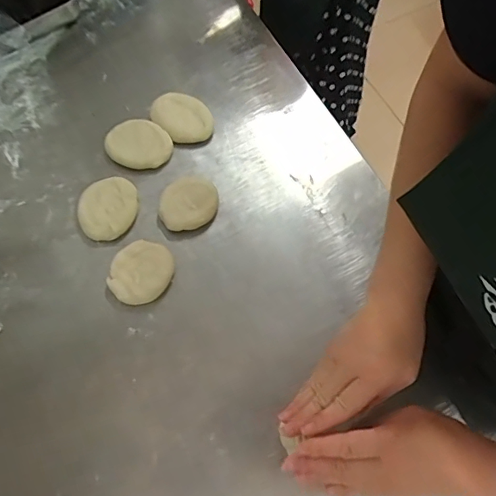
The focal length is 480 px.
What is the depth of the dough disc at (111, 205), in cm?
57.4
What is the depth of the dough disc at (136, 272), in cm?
54.6
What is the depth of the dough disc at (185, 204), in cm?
57.7
